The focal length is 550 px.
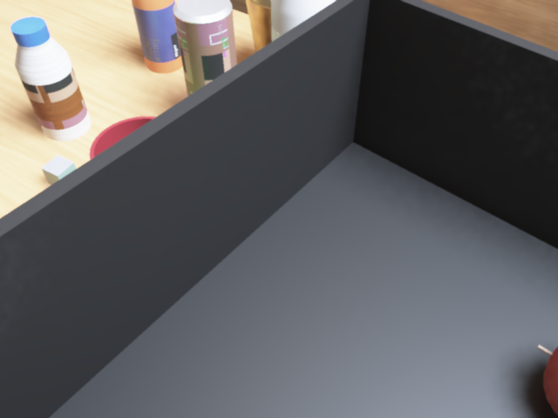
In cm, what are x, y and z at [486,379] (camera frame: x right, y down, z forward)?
(15.3, 12.6, 39.9)

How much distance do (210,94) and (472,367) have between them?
0.273m

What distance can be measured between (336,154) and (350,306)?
6.82 inches

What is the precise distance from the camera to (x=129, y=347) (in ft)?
1.386

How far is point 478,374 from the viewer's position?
0.402 metres

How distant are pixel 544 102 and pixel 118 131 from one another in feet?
1.067

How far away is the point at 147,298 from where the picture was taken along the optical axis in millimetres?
412

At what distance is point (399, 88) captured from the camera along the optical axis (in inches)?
19.17

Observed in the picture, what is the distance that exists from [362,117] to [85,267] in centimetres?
30.9

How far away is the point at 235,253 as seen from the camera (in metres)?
0.478

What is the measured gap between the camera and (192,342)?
424mm

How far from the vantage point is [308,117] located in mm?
469

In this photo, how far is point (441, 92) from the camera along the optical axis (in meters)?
0.460

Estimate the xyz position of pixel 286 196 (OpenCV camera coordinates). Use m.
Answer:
(0.007, -0.012, 0.510)

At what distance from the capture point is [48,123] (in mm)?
564

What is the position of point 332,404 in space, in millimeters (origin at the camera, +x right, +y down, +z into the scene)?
(38, 139, 390)
